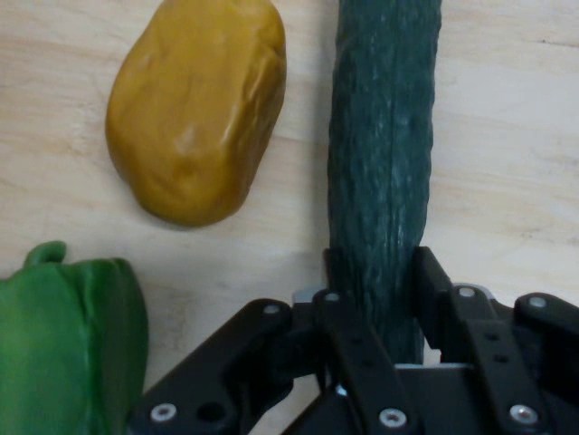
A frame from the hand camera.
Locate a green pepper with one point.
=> x=68, y=344
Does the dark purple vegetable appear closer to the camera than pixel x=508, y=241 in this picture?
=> Not visible
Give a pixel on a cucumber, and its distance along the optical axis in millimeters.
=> x=381, y=180, 190 mm
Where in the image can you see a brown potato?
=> x=195, y=109
